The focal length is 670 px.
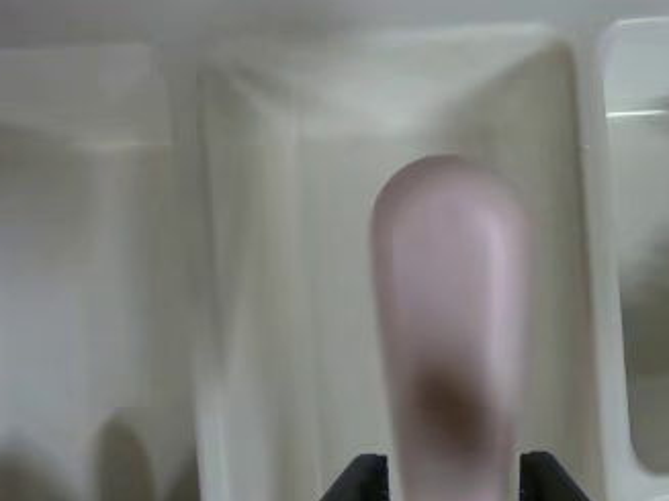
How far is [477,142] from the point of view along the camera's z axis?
0.168m

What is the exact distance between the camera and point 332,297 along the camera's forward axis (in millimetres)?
184

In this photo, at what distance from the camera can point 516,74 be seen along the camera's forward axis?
14.6 cm

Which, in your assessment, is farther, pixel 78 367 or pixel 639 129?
pixel 78 367

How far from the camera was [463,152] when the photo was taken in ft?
0.565

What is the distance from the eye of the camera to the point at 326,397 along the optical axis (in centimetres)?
18.4

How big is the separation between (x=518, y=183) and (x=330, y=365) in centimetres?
7.2

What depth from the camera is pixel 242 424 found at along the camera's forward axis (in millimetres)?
155

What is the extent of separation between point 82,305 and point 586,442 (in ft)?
0.446

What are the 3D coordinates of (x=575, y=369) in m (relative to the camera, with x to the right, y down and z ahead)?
(0.051, 0.025, 0.135)

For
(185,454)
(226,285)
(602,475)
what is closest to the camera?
(602,475)

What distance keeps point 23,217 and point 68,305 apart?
0.026 metres

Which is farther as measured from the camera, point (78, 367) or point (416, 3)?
point (78, 367)

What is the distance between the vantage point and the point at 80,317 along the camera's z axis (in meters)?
0.194

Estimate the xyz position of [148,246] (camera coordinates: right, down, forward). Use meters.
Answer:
(-0.048, -0.001, 0.190)

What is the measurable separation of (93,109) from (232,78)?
0.127 ft

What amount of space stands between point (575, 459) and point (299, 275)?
0.087 m

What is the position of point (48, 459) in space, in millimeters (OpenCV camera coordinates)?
(-74, 55, 191)

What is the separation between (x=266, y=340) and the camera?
0.174 meters

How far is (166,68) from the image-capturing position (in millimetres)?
147

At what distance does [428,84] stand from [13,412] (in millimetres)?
139

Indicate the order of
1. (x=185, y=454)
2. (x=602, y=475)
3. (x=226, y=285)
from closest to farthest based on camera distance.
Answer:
1. (x=602, y=475)
2. (x=226, y=285)
3. (x=185, y=454)
